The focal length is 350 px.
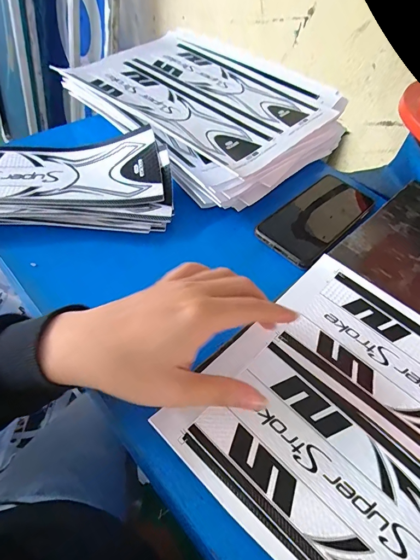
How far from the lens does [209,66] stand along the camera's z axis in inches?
21.52

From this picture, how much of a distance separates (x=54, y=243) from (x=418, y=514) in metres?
0.391

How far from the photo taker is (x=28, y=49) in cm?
172.6

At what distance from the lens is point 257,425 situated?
0.257 metres

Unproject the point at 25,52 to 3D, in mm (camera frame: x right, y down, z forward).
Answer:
(-920, -1139, 1761)

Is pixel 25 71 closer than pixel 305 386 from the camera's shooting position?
No

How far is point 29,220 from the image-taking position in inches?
14.88

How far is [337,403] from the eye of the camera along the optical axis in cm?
26.9

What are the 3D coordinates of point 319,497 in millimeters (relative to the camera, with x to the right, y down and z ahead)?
(73, 144, 234)

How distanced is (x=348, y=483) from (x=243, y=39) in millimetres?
1323

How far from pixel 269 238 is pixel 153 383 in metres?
0.238

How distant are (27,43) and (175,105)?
1.763 metres

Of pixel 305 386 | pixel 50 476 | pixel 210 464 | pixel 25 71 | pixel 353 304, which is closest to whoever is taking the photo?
pixel 210 464

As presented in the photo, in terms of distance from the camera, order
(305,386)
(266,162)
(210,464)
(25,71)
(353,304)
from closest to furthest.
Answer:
(210,464) → (305,386) → (353,304) → (266,162) → (25,71)

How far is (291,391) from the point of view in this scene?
27.3 centimetres

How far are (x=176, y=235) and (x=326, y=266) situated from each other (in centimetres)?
16.5

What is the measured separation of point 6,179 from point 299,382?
38.4 centimetres

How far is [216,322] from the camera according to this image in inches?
8.99

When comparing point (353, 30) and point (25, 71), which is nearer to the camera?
point (353, 30)

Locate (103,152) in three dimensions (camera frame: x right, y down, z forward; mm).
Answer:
(-128, -153, 423)

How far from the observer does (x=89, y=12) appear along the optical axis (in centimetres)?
149.1

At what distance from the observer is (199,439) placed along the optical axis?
0.247 metres

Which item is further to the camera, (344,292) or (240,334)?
(344,292)
